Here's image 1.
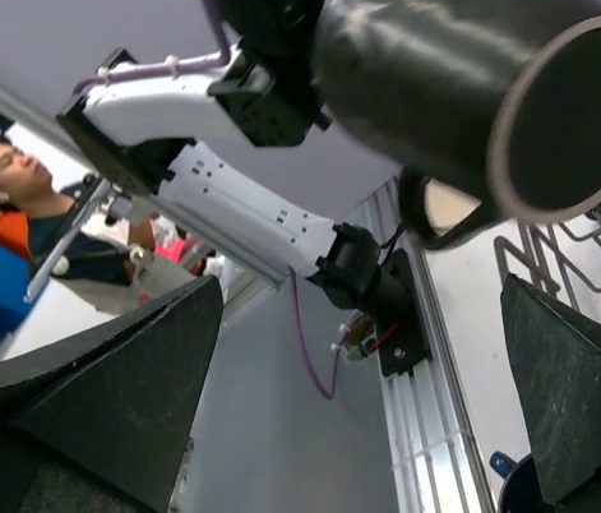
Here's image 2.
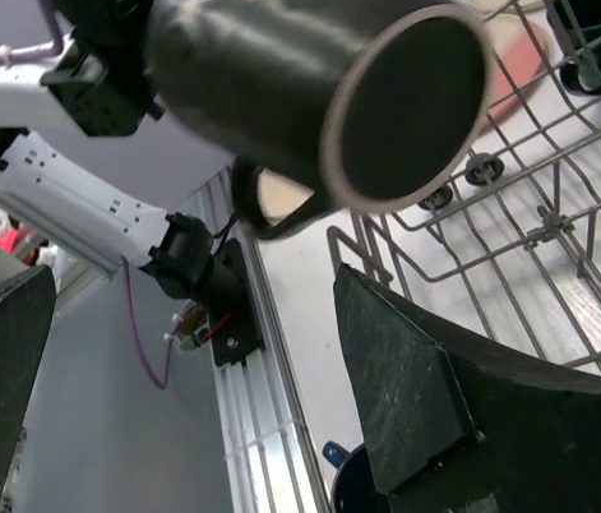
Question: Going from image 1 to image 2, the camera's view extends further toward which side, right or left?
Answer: Right

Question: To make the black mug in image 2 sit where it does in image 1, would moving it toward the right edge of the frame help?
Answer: Yes

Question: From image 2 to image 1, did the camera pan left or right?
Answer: Left

